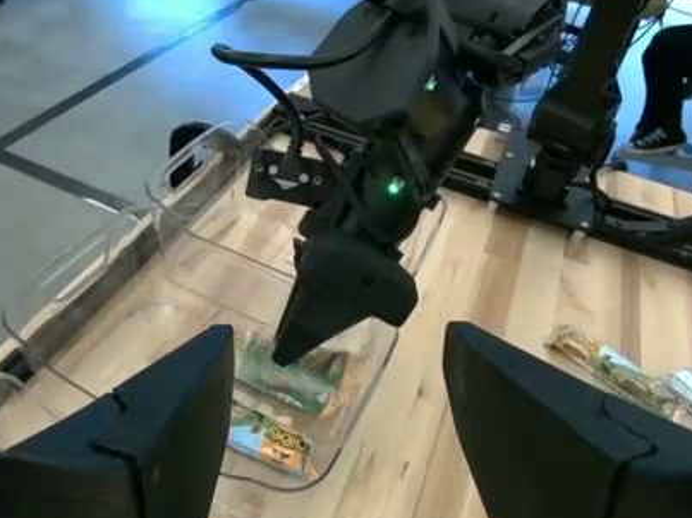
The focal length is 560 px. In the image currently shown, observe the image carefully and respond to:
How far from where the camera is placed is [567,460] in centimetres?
6.9

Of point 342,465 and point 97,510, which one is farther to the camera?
point 342,465

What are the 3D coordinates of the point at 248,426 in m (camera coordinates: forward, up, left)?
(0.427, -0.130, 0.077)

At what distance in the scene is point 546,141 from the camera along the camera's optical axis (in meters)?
0.67

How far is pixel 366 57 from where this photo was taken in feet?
0.93

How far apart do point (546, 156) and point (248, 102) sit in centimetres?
222.2

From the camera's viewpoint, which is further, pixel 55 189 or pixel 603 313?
pixel 55 189

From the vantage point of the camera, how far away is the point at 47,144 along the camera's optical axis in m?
2.16

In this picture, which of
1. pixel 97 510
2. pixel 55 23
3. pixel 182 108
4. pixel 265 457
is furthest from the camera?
pixel 55 23

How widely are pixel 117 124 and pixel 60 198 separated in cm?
57.3

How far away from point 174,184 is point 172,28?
302.5 cm

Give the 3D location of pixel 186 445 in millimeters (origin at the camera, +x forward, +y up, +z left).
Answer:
(73, -25, 21)

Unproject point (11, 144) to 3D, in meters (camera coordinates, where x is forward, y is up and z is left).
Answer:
(2.122, 0.464, 1.361)

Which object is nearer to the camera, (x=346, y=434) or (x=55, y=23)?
(x=346, y=434)

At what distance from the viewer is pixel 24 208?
1.85 meters

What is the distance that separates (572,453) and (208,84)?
2948mm

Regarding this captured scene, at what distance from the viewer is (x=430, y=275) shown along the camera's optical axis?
0.63 m

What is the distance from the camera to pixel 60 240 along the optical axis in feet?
5.76

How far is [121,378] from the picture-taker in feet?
1.50

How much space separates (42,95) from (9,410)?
8.156 ft

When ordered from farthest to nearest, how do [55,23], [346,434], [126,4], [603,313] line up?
[126,4]
[55,23]
[603,313]
[346,434]

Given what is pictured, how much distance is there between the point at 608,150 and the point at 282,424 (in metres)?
0.51

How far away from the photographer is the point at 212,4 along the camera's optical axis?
3.63 meters
